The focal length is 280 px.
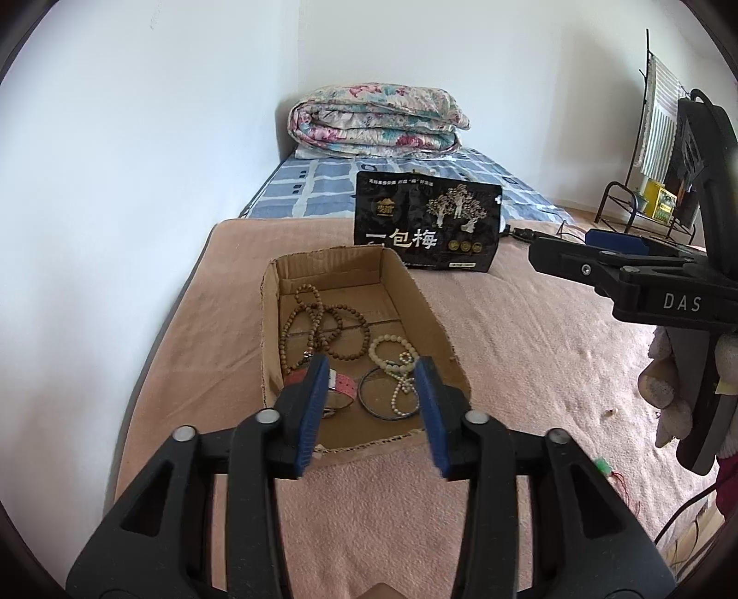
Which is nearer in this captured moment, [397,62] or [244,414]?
[244,414]

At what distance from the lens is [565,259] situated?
0.114 metres

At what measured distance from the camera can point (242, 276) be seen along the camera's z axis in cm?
42.9

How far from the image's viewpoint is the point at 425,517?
18.6cm

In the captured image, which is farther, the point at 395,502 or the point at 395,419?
the point at 395,419

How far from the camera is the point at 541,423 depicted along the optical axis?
25.0 cm

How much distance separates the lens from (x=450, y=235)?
435 millimetres

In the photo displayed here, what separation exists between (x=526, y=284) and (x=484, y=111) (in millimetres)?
1450

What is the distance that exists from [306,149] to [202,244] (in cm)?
72.7

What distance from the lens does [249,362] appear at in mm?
304

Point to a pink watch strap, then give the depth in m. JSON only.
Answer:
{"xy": [341, 384], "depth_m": 0.232}

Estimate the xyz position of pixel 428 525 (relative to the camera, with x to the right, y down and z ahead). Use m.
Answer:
(0.051, 0.204, 0.180)

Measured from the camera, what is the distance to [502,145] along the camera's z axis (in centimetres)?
149.3

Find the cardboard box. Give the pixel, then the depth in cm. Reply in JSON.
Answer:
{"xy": [418, 295], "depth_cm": 32.2}

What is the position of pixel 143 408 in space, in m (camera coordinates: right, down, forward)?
(-0.265, 0.138, 0.232)

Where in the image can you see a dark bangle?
(383, 391)

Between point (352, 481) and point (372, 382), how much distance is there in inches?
4.24

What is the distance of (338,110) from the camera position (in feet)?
3.058

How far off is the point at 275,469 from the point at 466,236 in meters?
0.432

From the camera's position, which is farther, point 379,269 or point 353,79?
point 353,79
